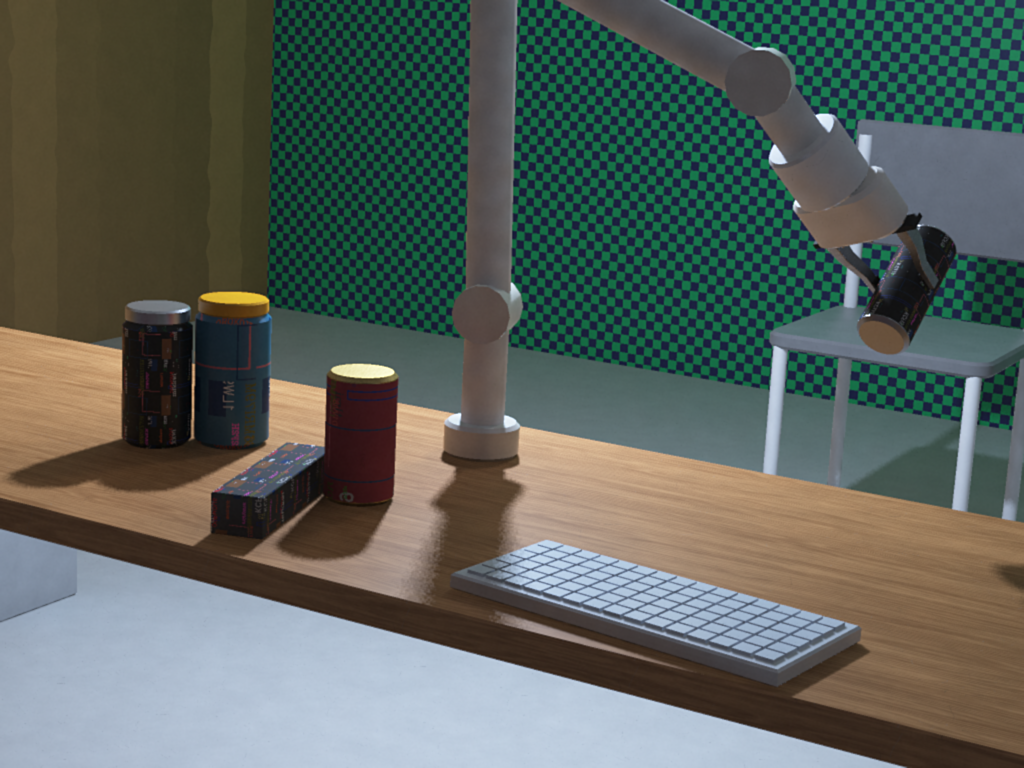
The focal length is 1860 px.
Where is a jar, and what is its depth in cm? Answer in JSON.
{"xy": [232, 370], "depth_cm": 186.1}
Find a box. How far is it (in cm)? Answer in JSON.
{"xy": [268, 492], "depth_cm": 161.1}
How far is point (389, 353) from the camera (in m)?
5.422
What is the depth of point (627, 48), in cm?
525.3
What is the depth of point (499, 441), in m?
1.885
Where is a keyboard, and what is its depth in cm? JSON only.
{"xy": [660, 611], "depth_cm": 142.5}
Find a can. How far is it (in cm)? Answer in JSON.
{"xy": [360, 435], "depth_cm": 169.4}
